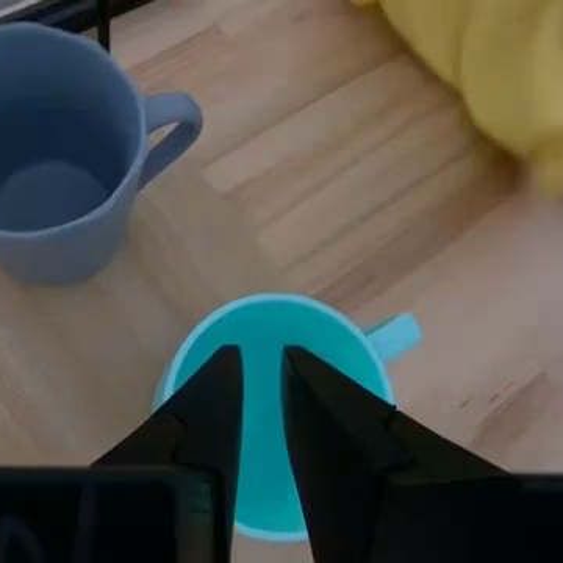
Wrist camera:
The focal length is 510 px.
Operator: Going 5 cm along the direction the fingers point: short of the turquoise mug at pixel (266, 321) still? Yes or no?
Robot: Yes.
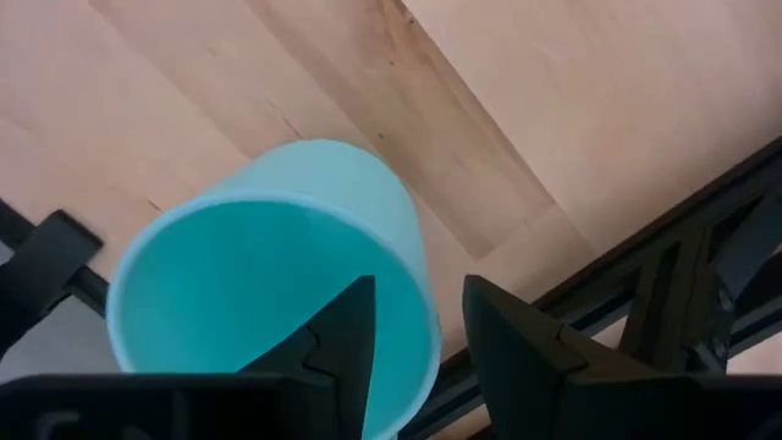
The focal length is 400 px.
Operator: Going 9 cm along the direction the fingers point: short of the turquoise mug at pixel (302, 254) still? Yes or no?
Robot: No.
